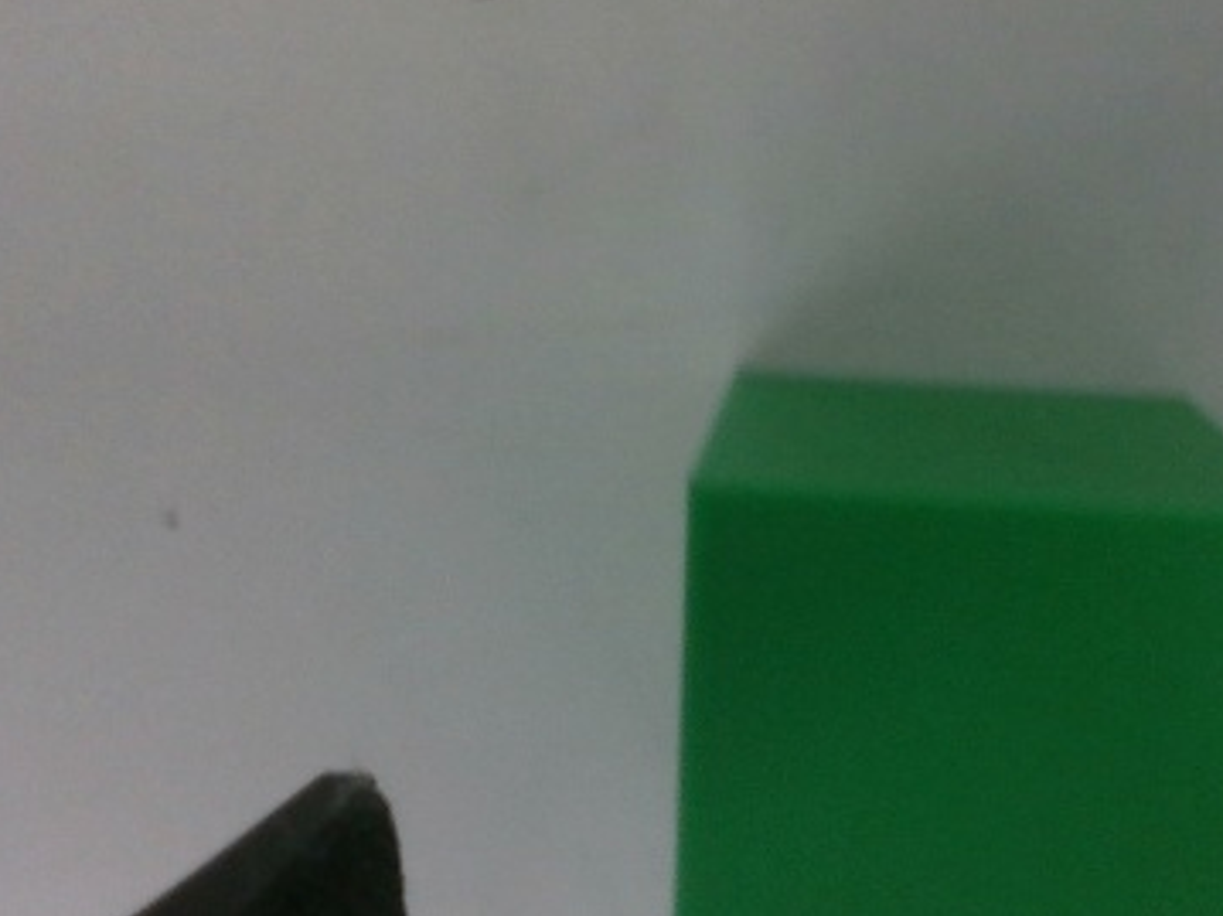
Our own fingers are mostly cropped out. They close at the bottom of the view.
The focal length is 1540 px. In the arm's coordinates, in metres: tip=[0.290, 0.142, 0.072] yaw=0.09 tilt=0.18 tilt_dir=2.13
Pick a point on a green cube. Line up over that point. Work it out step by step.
Green cube: pixel (993, 716)
Going straight down, the gripper lands at: (876, 853)
Offset right in the image ≈ 0.009 m
Offset up in the image ≈ 0.012 m
Image right, in the arm's axes = (cos(yaw), sin(yaw)) = (cos(0.09), sin(0.09)) = (0.996, 0.090)
Image up, in the arm's axes = (-sin(yaw), cos(yaw)) = (-0.090, 0.996)
Move = offset right · image right + offset up · image up = 0.009 · (0.996, 0.090) + 0.012 · (-0.090, 0.996) = (0.008, 0.013) m
Target = tip + move = (0.290, 0.142) + (0.008, 0.013) = (0.298, 0.155) m
Distance to move = √(0.008² + 0.013²) = 0.015 m
Lined up before moving (within 0.02 m)? 0.015 < 0.02, so yes
